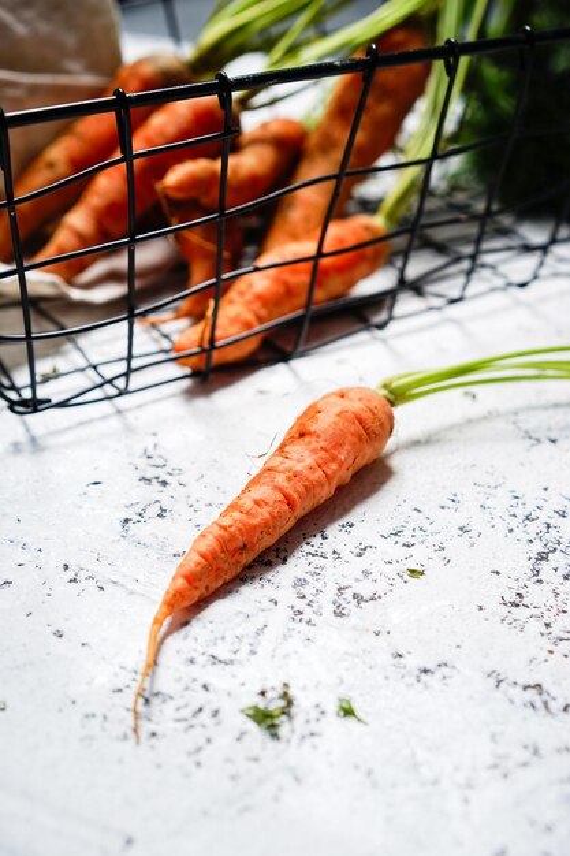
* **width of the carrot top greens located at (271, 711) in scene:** 0.6 in
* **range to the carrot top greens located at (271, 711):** 17.4 in
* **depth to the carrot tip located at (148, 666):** 17.6 in
